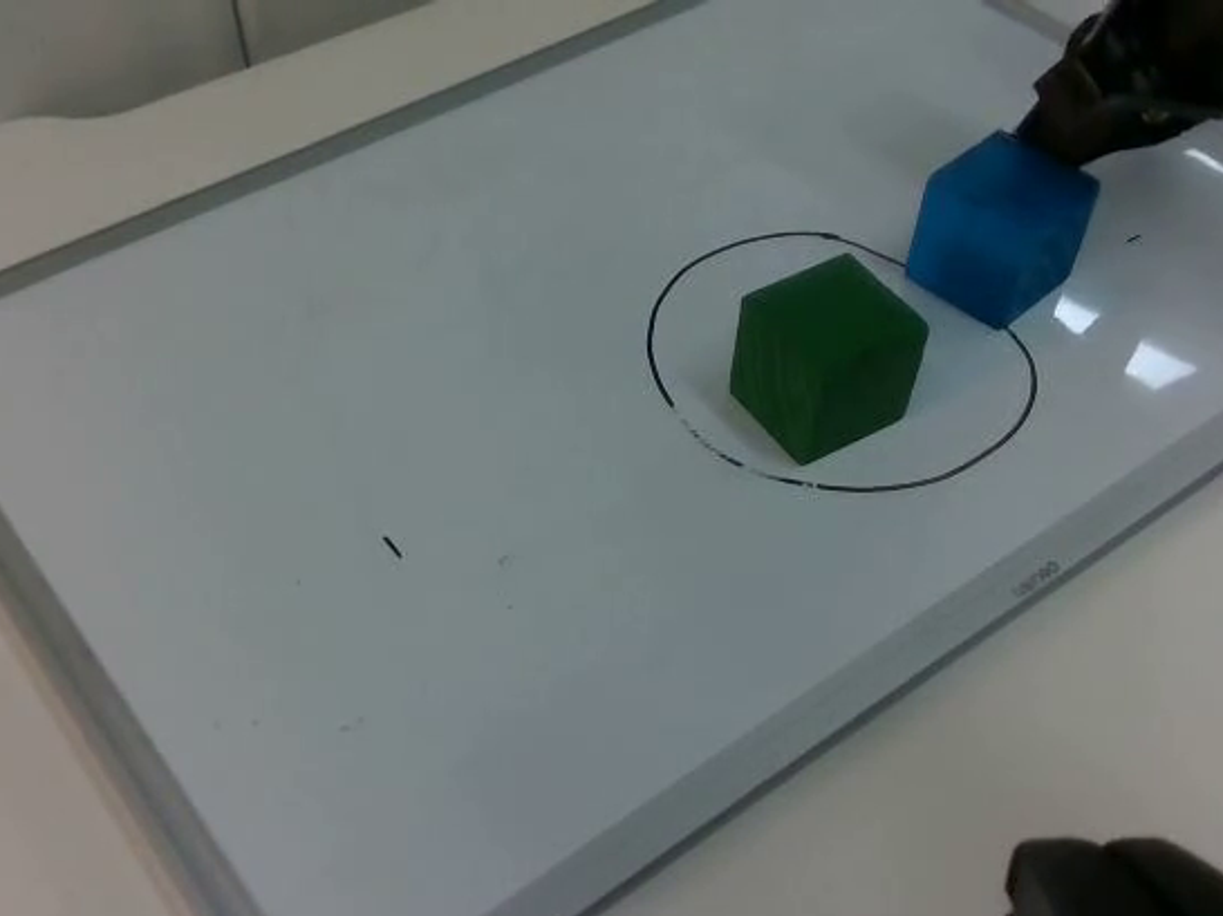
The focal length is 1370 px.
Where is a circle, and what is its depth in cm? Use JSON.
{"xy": [843, 480], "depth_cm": 51.4}
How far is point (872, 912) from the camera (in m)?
0.41
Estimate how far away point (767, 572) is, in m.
0.49
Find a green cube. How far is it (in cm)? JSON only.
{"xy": [825, 357], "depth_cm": 48.4}
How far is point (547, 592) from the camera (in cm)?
48.4
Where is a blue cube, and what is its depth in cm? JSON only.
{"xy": [997, 225], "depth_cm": 53.5}
